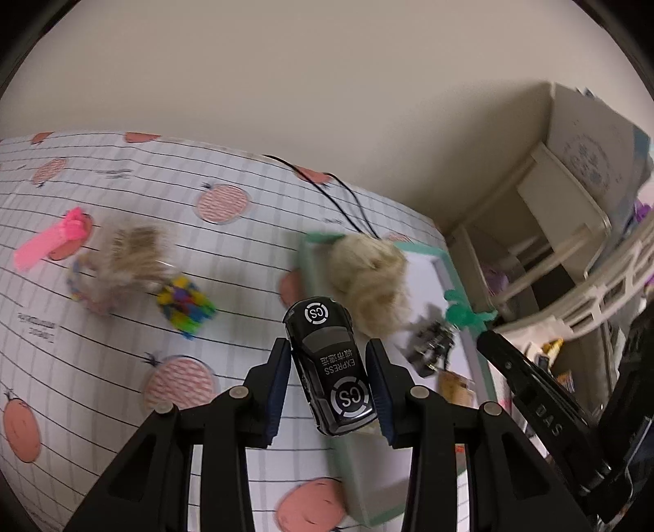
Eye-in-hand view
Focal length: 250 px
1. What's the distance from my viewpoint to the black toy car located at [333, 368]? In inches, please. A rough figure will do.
Approximately 4 inches
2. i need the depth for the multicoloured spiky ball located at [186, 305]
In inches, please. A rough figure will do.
Approximately 6 inches
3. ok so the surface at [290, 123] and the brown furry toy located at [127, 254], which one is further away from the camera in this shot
The surface at [290, 123]
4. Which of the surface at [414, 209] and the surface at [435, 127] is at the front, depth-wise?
The surface at [435, 127]
